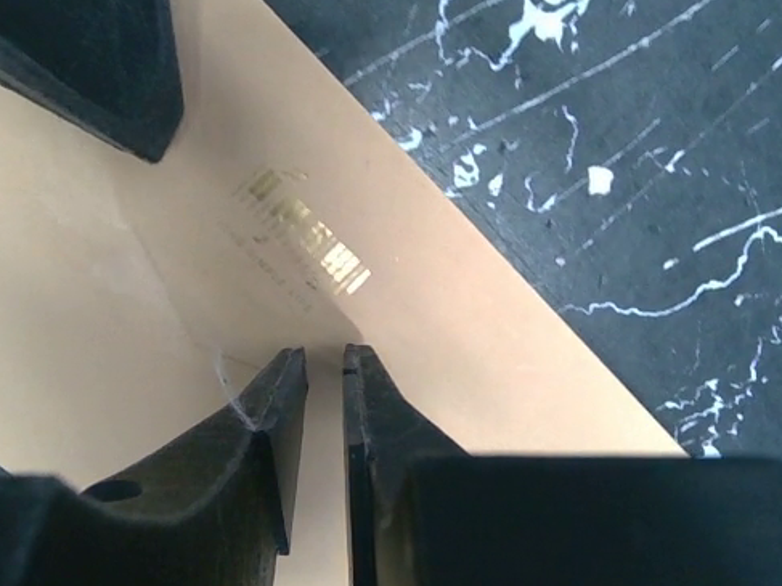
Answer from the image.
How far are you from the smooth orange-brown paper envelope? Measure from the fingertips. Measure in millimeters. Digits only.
54
